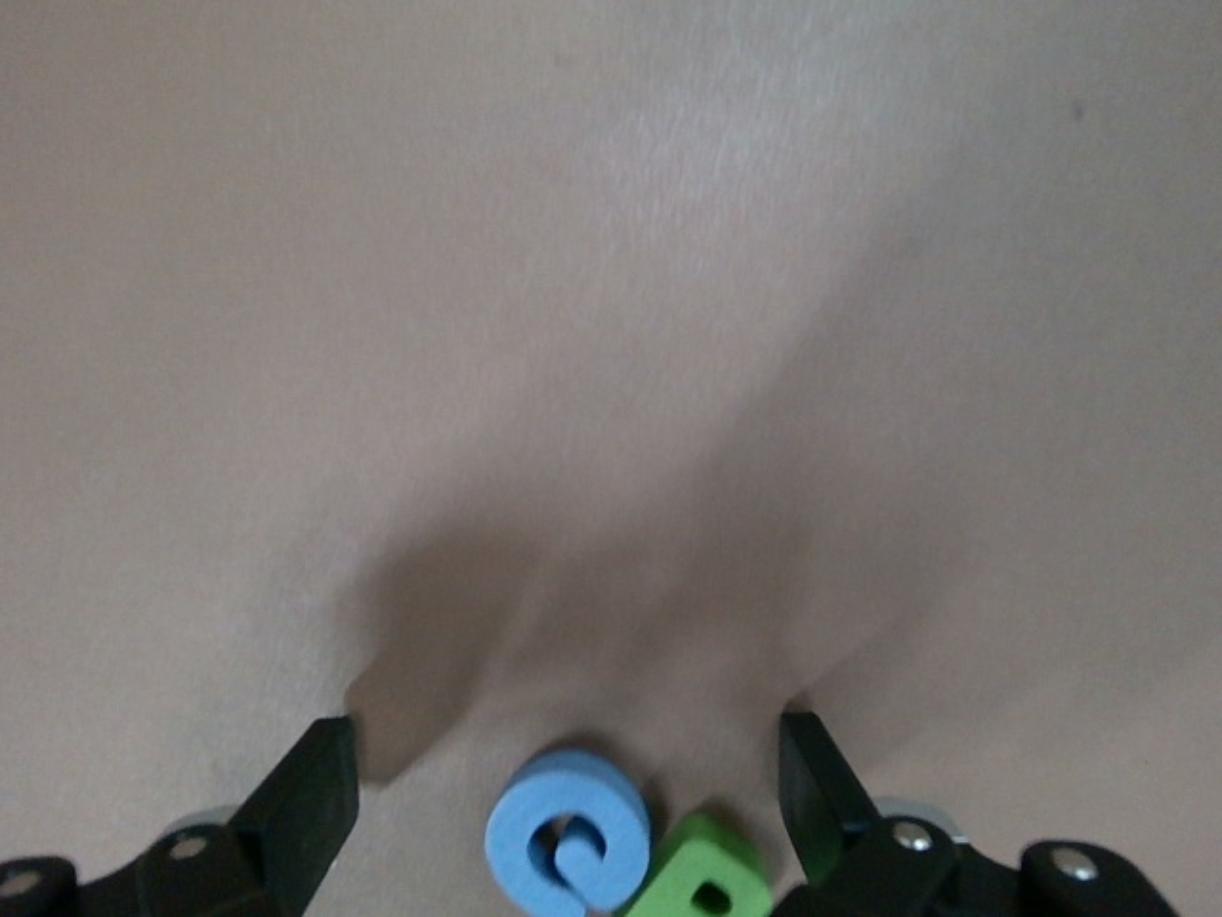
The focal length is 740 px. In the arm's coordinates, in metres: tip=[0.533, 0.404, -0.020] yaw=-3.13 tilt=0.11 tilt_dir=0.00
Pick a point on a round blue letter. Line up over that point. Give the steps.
Round blue letter: at (571, 841)
Where the gripper would land: (566, 730)
Error right in the image ≈ 0.005 m
Error up in the image ≈ -0.011 m
Image right, in the arm's axes = (cos(yaw), sin(yaw)) = (cos(-3.13), sin(-3.13)) = (-1.000, -0.012)
Image up, in the arm's axes = (-sin(yaw), cos(yaw)) = (0.012, -1.000)
Move = error right × image right + error up × image up = 0.005 × (-1.000, -0.012) + (-0.011) × (0.012, -1.000) = (-0.005, 0.011) m
Goal = tip + move = (0.533, 0.404) + (-0.005, 0.011) = (0.528, 0.415) m
Length of the move = √((-0.005)² + 0.011²) = 0.012 m
Lined up before moving (within 0.02 m)? 0.012 < 0.02, so yes
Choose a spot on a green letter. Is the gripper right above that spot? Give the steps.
Green letter: at (701, 875)
Where the gripper would land: (566, 730)
Error right in the image ≈ 0.030 m
Error up in the image ≈ -0.019 m
Image right, in the arm's axes = (cos(yaw), sin(yaw)) = (cos(-3.13), sin(-3.13)) = (-1.000, -0.012)
Image up, in the arm's axes = (-sin(yaw), cos(yaw)) = (0.012, -1.000)
Move = error right × image right + error up × image up = 0.030 × (-1.000, -0.012) + (-0.019) × (0.012, -1.000) = (-0.030, 0.019) m
Goal = tip + move = (0.533, 0.404) + (-0.030, 0.019) = (0.503, 0.423) m
Length of the move = √((-0.030)² + 0.019²) = 0.036 m
Lined up (within 0.02 m)? 0.036 ≥ 0.02, so no
